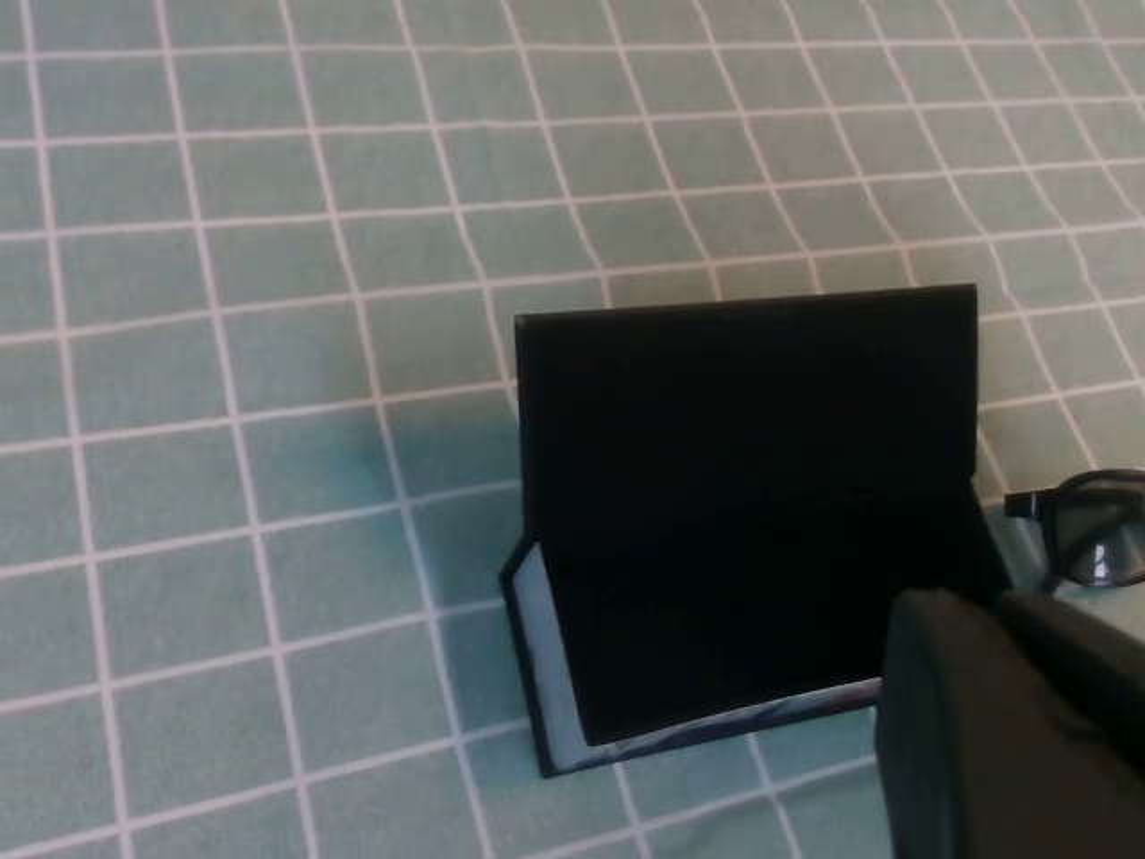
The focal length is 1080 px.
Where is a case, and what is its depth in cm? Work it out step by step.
Location: (752, 518)
Edge pixels: (515, 548), (975, 494)
Size in pixels = sqrt((975 - 515)^2 + (548 - 494)^2) = 463 px
Physical size: about 15.8 cm
Distance = focal length * physical size / size in pixels = 1080 * 15.8 / 463 = 36.9 cm
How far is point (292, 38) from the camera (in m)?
0.46
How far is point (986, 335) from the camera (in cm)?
46.1
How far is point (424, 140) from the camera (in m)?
0.45
